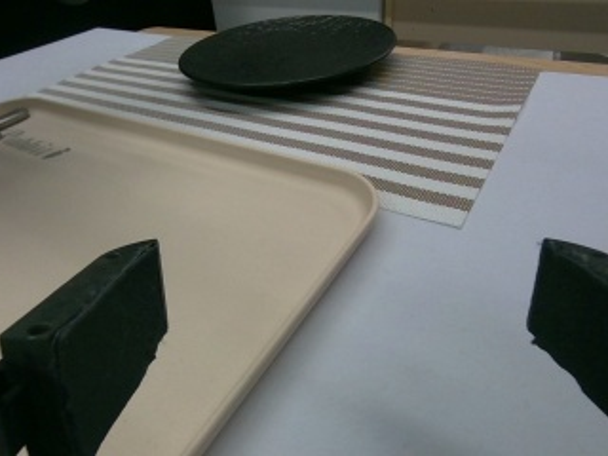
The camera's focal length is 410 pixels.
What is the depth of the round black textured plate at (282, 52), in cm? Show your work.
Physical size ≈ 20.1 cm
Edge pixels: (179, 66), (394, 39)
Size in pixels = sqrt((394 - 179)^2 + (66 - 39)^2) = 217 px
Depth = focal length * physical size / size in pixels = 410 * 20.1 / 217 = 38.0 cm
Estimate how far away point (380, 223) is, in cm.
21.7
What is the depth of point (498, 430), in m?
0.133
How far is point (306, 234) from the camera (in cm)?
21.1
